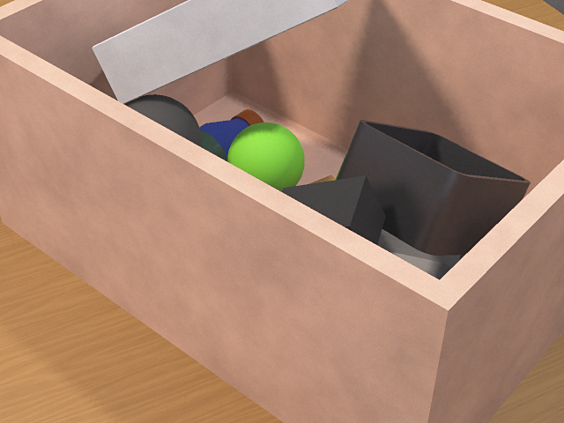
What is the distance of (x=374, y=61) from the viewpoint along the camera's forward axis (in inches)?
28.59

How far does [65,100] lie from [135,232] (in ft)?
0.30

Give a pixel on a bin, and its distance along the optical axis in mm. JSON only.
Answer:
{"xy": [430, 188], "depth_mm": 551}

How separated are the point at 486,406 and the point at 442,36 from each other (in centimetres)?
26.1

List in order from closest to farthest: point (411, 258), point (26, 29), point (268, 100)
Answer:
point (26, 29)
point (411, 258)
point (268, 100)

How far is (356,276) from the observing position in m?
0.46

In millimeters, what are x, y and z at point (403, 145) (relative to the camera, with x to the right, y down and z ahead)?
(72, -39, 563)

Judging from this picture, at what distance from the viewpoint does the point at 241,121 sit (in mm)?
764

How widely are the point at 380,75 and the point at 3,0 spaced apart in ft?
1.52

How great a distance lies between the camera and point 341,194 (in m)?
0.55

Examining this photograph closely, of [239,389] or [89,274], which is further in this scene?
[89,274]

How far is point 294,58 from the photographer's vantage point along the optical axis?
2.572ft

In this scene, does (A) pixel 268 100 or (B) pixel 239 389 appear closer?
(B) pixel 239 389

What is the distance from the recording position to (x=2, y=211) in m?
0.72

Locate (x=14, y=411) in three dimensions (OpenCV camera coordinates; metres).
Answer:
(-0.168, 0.126, 0.594)

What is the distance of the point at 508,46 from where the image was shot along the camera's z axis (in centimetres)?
63.7

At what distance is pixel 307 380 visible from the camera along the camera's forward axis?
0.54 m

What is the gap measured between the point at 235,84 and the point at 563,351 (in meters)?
0.38
